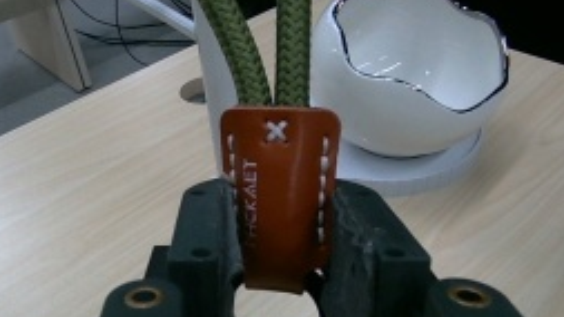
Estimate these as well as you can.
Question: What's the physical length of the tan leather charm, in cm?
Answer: Around 3.5cm long.

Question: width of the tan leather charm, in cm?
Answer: 1.8cm

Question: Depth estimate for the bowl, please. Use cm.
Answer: 38.5cm or so.

